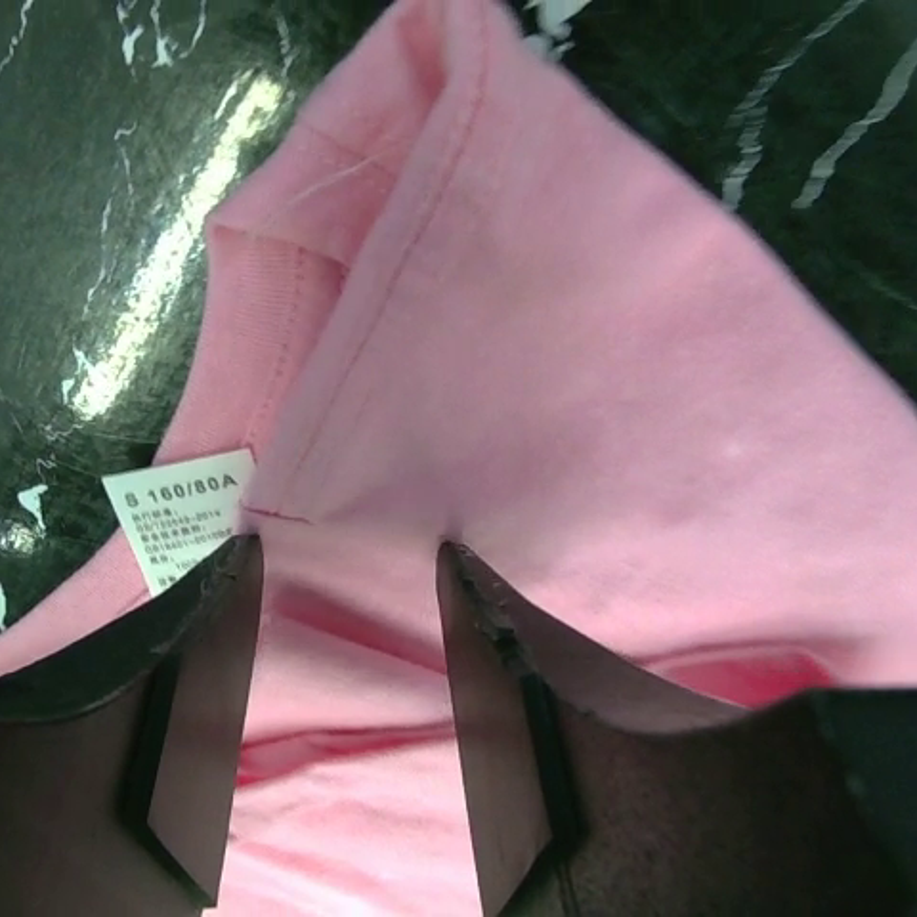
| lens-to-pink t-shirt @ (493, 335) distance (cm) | 13.1 |
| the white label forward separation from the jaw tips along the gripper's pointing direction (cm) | 1.1 |
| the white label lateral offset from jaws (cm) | left 3.6 |
